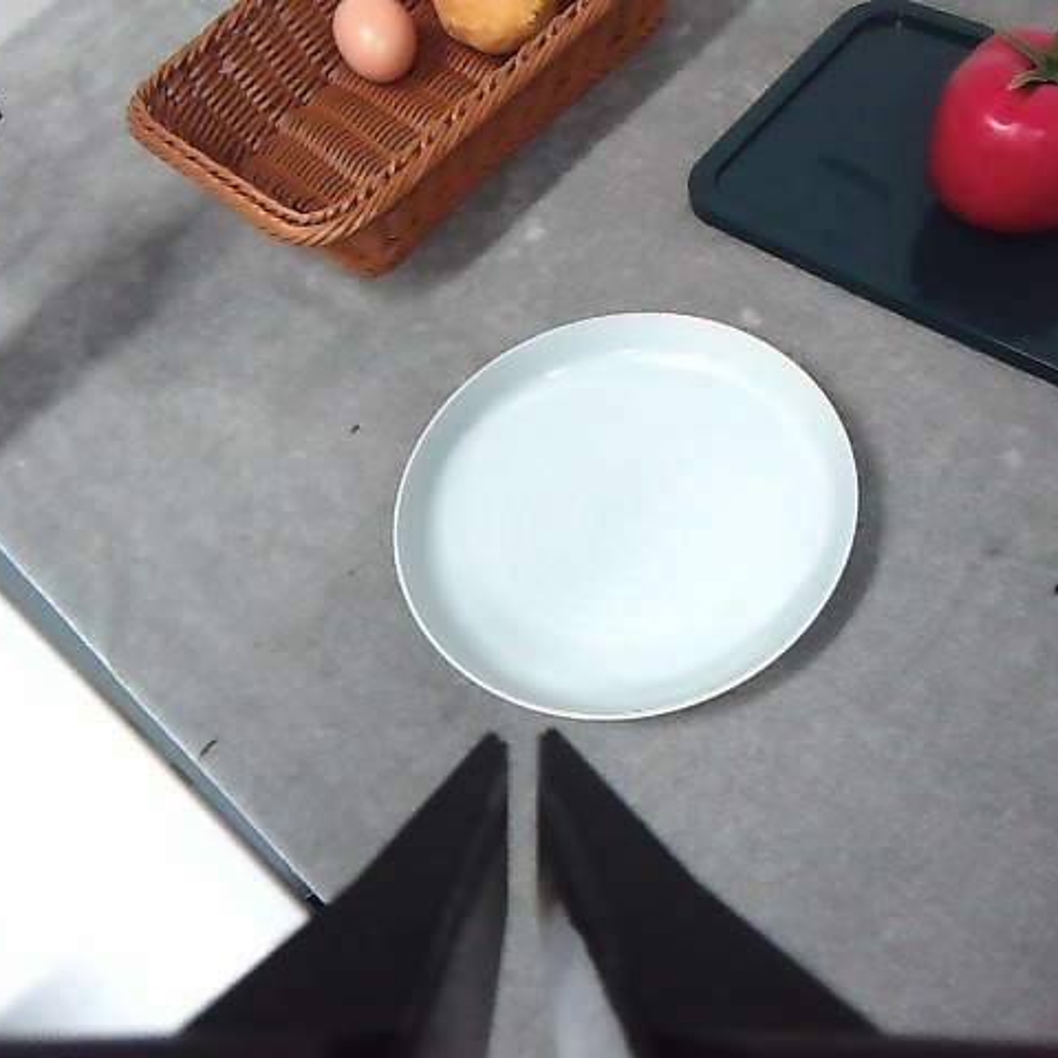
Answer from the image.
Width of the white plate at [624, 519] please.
That'd be about 184 mm.
